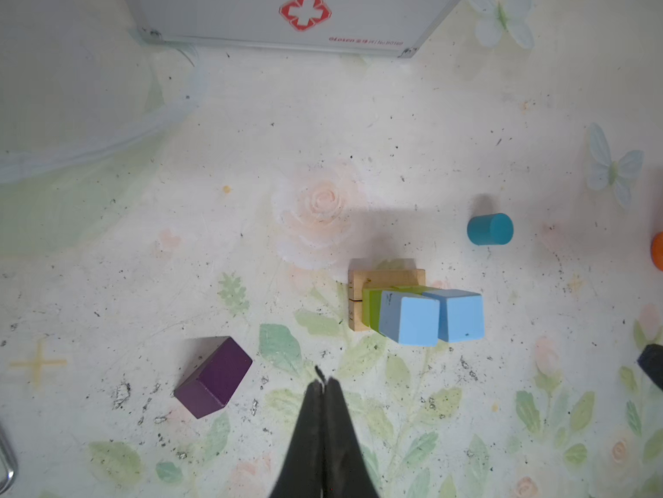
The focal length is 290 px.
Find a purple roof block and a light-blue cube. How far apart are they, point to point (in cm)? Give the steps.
Purple roof block: at (204, 393), depth ≈ 21.4 cm
Light-blue cube: at (408, 321), depth ≈ 19.2 cm
Difference across the image ≈ 15.4 cm
Depth difference = 21.4 - 19.2 = 2.2 cm
Total distance = √(difference across the image² + depth difference²) = √(15.4² + 2.2²) = 15.6 cm
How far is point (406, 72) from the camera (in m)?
0.306
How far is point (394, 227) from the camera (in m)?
0.293
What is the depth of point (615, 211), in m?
0.381
